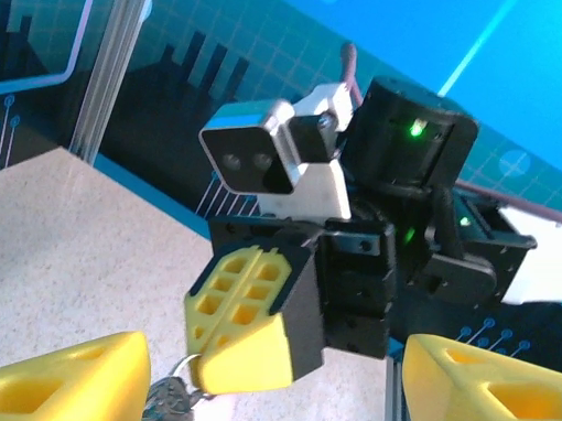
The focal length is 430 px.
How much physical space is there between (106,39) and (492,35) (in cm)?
59.8

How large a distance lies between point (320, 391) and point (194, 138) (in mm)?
470

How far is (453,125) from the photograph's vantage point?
0.25 metres

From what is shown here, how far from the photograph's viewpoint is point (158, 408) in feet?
0.53

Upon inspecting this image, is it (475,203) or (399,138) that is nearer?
(399,138)

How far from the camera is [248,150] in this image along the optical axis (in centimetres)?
19.8

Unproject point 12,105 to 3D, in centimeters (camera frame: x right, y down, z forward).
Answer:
(-38.7, -15.2, 59.9)

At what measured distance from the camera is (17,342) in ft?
1.53

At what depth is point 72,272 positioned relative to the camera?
0.57 meters

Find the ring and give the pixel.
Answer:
(182, 366)

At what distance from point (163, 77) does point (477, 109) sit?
0.52 meters

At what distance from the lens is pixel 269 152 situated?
0.19 metres

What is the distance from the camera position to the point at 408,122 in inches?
9.78

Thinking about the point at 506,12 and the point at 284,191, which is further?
the point at 506,12

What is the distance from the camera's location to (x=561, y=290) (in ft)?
1.00

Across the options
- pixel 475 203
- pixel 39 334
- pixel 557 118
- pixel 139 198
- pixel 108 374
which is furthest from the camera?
pixel 139 198

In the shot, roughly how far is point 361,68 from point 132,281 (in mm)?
466

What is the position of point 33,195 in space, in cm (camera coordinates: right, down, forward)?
(-38.1, -2.3, 64.5)
